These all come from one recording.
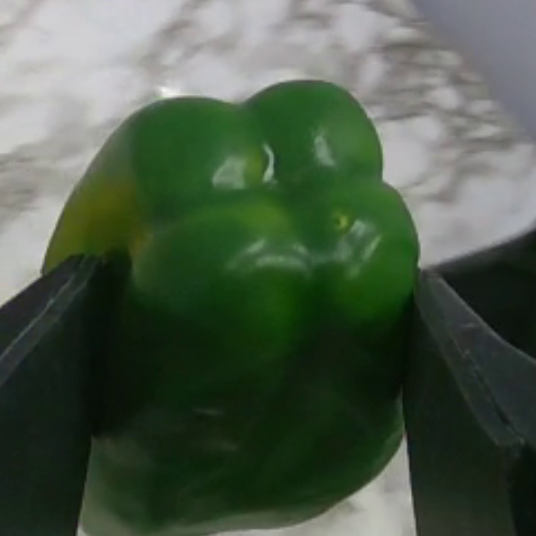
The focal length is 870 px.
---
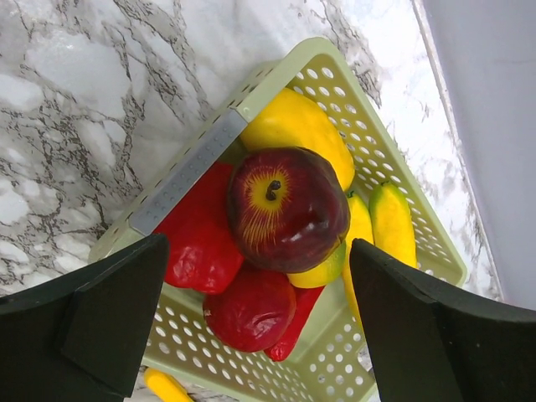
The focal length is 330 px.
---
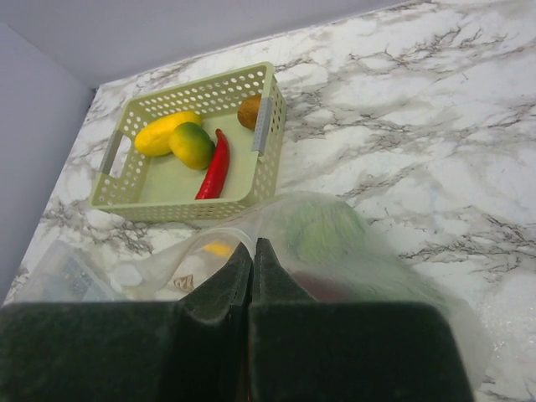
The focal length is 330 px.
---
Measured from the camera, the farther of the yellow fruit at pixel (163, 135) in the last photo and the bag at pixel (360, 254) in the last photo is the yellow fruit.
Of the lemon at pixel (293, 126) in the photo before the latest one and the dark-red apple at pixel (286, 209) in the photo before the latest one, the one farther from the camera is the lemon.
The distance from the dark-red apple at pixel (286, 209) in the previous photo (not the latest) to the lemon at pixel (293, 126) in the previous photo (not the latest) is 7 cm.
